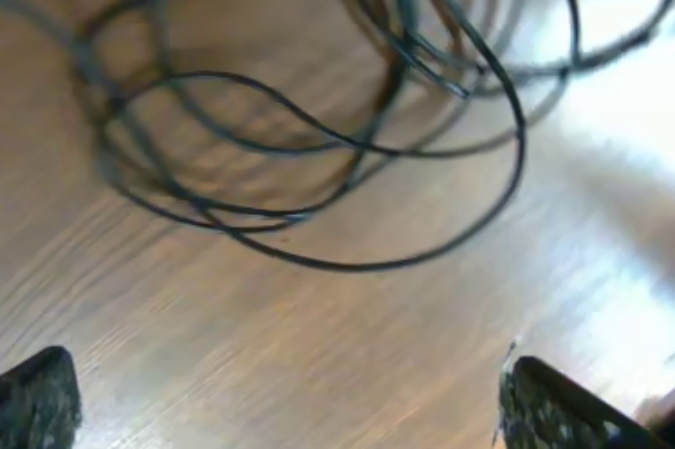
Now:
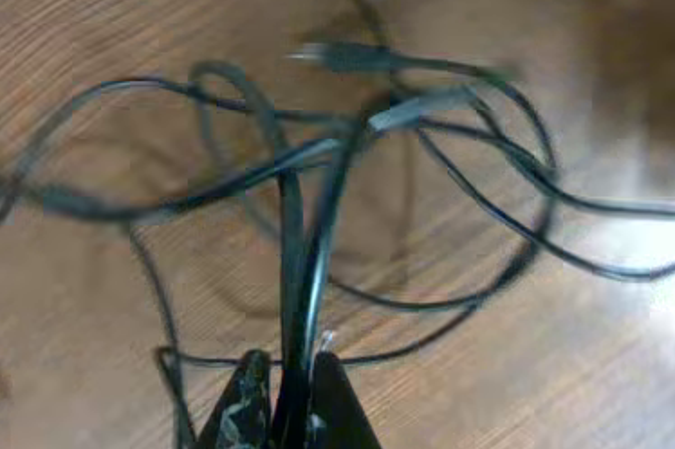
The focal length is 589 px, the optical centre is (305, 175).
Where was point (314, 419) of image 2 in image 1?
on the gripper
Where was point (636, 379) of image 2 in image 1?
[536, 152]
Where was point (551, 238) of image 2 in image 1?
[470, 18]
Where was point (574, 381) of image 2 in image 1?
[483, 157]
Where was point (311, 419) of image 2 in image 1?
on the gripper
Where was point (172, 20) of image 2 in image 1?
out of view
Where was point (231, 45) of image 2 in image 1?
out of view
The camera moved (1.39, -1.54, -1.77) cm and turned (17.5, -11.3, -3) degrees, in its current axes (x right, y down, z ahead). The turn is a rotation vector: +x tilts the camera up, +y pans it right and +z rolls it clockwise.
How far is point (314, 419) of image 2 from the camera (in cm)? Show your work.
Same point in image 1: it moves with the camera, so can't triangulate
Depth by eye ~ 7.1 cm
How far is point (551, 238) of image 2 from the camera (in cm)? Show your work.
Same point in image 1: (470, 18)
Lens distortion: small
Corrected for the turn = (470, 18) rotated by (-17.5, 11.3, 3) degrees = (601, 209)
Parallax in x = 601 - 551 = 50 px
Pixels from centre = 601 - 305 = 296 px
Depth = (focal length * move right - pixels from centre * move ahead) / parallax = (589 * 1.39 - 296 * (-1.77)) / 50 = (818.71 - (-523.92)) / 50 = 1342.63 / 50 = 26.9 cm
